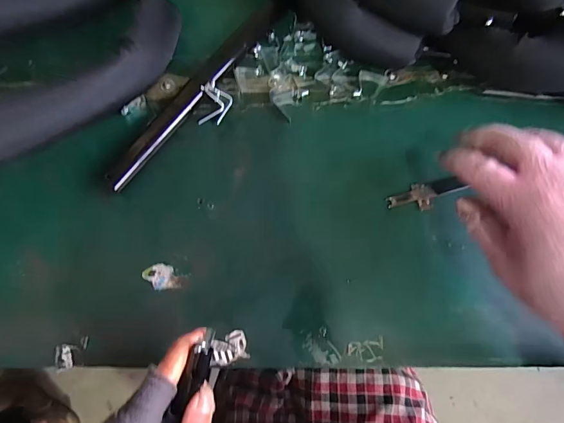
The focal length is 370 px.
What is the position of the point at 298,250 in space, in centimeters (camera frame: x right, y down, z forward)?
(1.4, 3.4, 31.9)

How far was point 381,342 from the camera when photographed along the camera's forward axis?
0.29 metres

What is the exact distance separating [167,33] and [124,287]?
0.829 ft

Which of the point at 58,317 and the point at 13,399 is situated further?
the point at 13,399

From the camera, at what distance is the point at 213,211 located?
0.33 metres

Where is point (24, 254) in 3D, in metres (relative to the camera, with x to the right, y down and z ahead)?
(-0.228, 0.038, 0.326)

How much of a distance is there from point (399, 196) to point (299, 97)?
13.7 cm

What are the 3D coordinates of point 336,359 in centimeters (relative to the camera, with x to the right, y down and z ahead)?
(4.3, 11.7, 29.1)

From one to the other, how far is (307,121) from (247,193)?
0.304 ft

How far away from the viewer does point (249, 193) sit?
33.6 cm

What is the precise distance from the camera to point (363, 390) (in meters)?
0.39

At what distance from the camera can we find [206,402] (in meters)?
0.26

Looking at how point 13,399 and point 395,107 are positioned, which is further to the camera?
point 13,399

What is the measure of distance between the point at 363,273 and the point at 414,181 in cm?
9.9

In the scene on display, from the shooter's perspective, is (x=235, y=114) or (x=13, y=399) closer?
(x=235, y=114)

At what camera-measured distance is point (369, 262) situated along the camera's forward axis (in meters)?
0.32

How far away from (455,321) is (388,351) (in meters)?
0.06

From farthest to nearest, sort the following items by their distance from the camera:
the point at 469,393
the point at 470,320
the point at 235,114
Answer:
the point at 469,393 > the point at 235,114 > the point at 470,320

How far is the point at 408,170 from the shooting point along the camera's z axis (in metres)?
0.34

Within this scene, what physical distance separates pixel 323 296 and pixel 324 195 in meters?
0.09

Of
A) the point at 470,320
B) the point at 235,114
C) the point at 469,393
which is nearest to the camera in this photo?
the point at 470,320

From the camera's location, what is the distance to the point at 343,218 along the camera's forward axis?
0.32m

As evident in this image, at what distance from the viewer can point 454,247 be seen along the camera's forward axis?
31.8 cm
